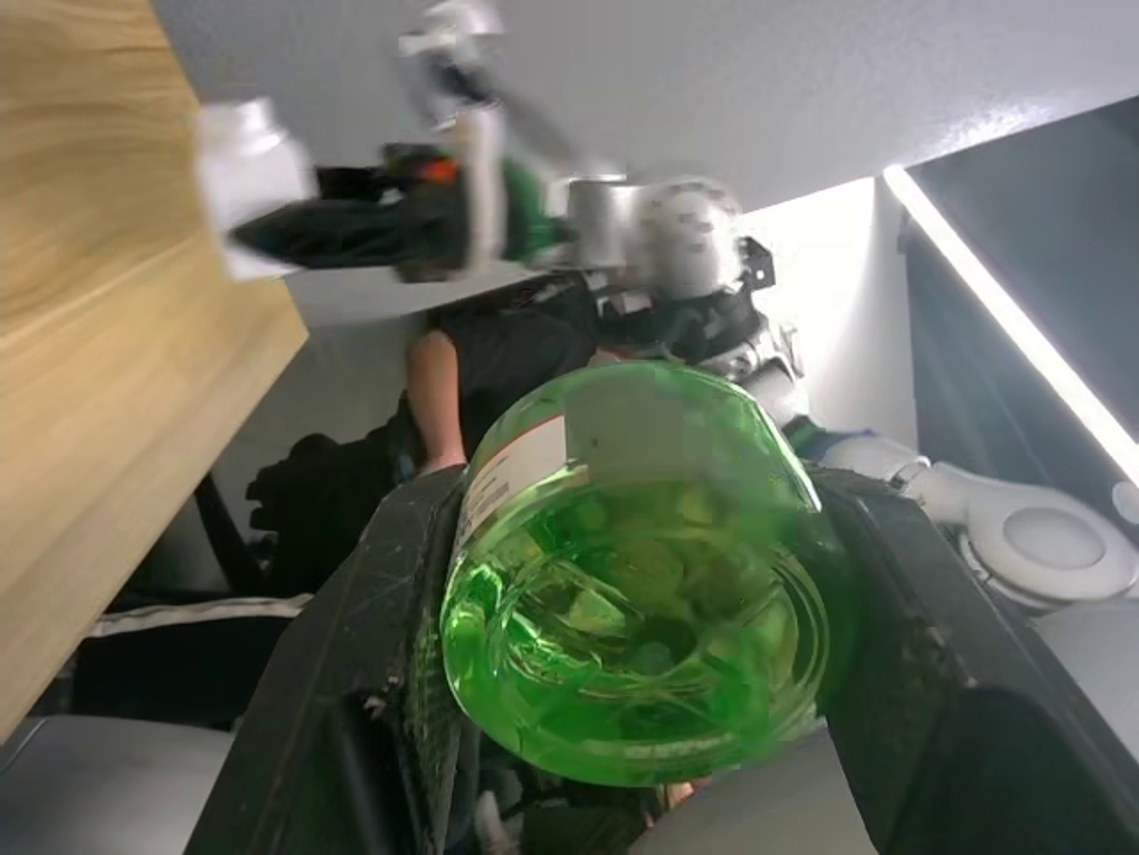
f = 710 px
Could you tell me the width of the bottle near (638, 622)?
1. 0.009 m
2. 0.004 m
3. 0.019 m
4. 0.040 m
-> 4
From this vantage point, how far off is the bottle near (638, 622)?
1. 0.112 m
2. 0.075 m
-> 2
